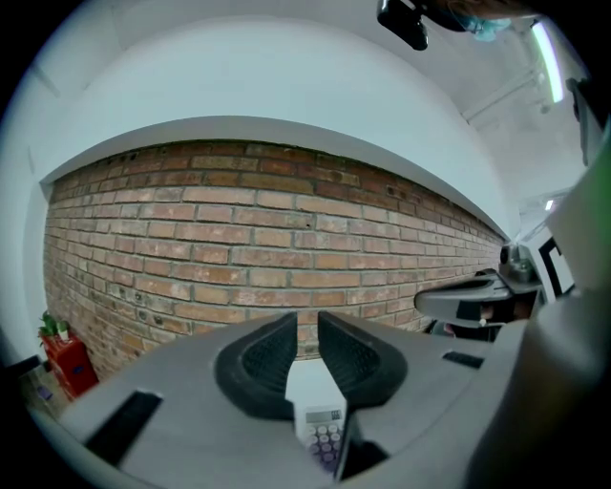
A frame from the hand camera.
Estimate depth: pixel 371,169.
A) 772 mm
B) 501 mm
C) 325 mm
B
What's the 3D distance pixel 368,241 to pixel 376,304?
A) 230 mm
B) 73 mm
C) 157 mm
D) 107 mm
A
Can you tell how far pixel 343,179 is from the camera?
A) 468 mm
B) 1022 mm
A
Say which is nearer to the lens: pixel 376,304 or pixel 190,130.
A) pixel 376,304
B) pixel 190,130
B
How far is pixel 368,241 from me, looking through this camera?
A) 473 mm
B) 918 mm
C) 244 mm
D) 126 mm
A
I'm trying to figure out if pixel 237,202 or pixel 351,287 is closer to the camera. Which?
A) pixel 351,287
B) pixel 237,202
B
